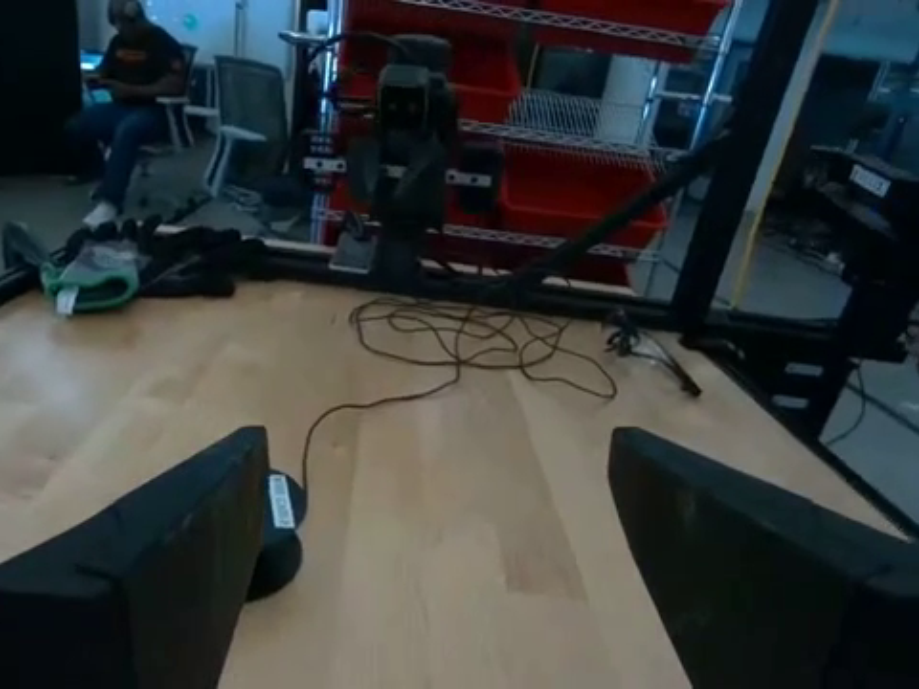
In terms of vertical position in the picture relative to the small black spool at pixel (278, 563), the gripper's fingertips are further up.
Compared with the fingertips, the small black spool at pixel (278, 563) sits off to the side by 6 cm left.
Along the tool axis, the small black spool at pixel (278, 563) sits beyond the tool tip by 15 cm.
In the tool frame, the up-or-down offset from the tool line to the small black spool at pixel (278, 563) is 14 cm down.
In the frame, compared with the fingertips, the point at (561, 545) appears lower.
